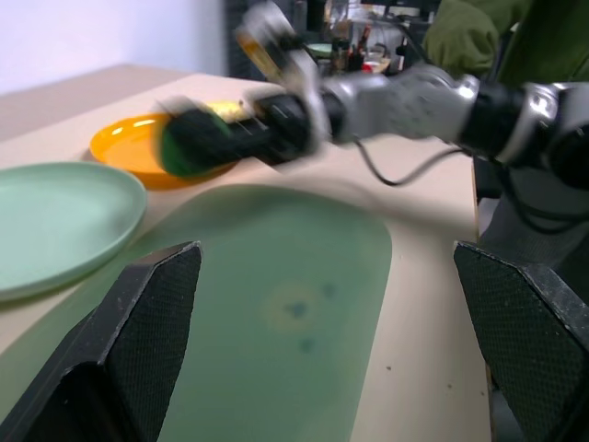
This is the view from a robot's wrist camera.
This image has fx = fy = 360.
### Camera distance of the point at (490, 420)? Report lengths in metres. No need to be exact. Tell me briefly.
0.21 m.

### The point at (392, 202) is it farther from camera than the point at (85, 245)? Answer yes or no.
yes

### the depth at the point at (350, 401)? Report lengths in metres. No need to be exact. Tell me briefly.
Depth: 0.21 m.

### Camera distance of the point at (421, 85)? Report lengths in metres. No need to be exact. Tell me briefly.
0.31 m.

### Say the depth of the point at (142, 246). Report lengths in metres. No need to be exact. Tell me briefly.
About 0.31 m.

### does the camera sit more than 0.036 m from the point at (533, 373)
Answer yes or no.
yes

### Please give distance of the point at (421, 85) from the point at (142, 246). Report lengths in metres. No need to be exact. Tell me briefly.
Somewhere around 0.28 m.

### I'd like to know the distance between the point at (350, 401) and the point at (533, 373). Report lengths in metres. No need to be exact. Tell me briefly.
Close to 0.16 m.

